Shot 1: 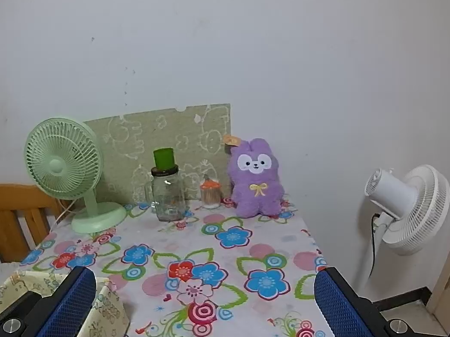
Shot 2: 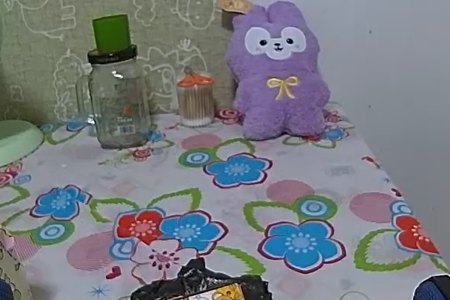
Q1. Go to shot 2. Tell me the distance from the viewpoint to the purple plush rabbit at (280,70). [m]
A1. 0.655 metres

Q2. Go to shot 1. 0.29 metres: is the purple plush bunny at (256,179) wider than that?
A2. no

